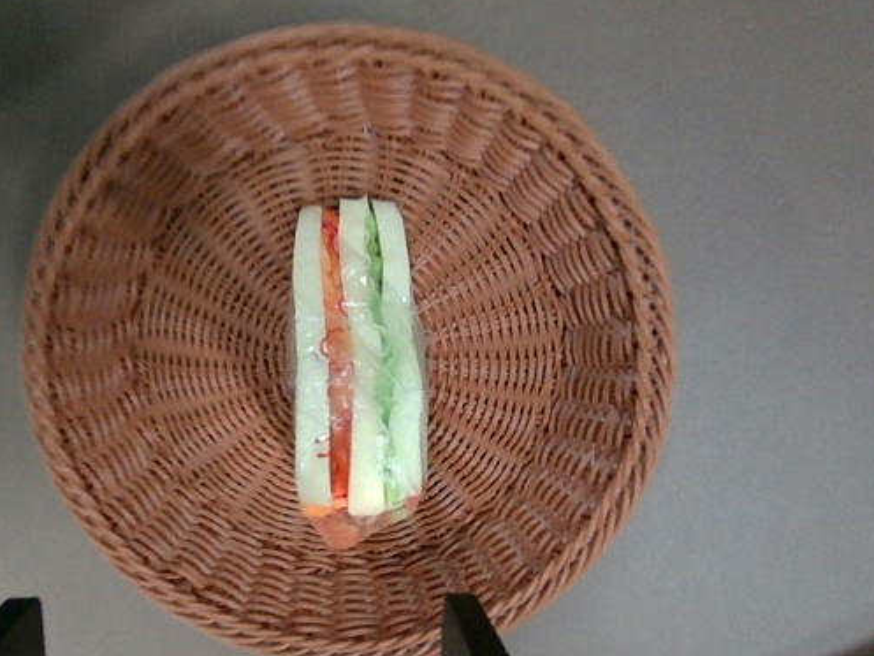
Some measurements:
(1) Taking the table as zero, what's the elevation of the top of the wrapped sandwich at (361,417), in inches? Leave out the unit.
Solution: 5.2
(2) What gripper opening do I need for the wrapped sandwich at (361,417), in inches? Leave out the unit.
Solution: 1.9
